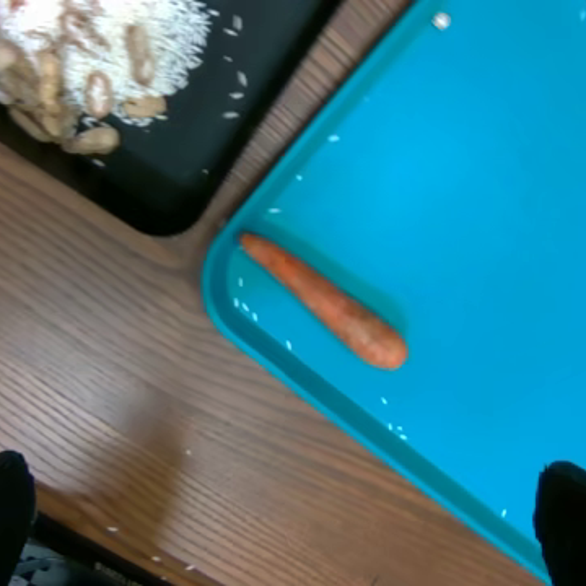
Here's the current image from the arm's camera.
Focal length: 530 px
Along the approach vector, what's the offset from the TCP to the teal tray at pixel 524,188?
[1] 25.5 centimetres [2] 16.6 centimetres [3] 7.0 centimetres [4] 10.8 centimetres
[1] 25.5 centimetres
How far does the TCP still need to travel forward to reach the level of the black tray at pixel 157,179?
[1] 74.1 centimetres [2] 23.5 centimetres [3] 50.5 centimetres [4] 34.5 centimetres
[2] 23.5 centimetres
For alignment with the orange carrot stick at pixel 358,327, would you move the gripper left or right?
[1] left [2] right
[2] right
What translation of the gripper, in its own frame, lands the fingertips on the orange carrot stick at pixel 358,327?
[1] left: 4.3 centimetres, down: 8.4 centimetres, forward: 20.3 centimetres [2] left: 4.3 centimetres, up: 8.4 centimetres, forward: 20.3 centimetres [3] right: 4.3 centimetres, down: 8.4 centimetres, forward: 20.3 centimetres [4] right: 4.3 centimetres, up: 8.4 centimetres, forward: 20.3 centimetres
[3] right: 4.3 centimetres, down: 8.4 centimetres, forward: 20.3 centimetres
